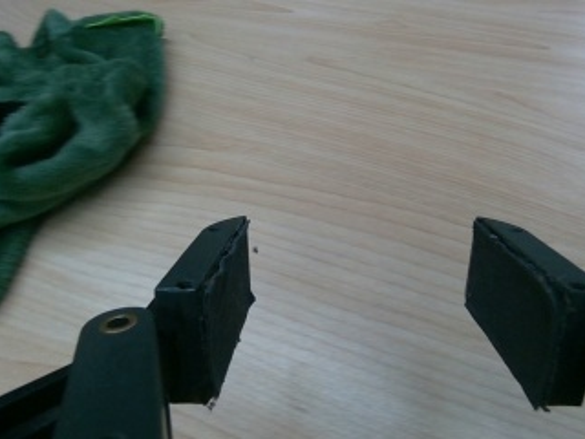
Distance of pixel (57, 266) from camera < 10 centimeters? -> No.
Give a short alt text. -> Open black gripper and crumpled green cloth on wood-grain surface
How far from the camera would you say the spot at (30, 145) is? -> Around 17.2 centimeters.
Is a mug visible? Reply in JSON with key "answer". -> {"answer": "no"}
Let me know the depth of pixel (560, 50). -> The depth is 23.2 centimeters.
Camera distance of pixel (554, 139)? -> Around 18.8 centimeters.
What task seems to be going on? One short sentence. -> The gripper seems to be getting ready to handle a green cloth.
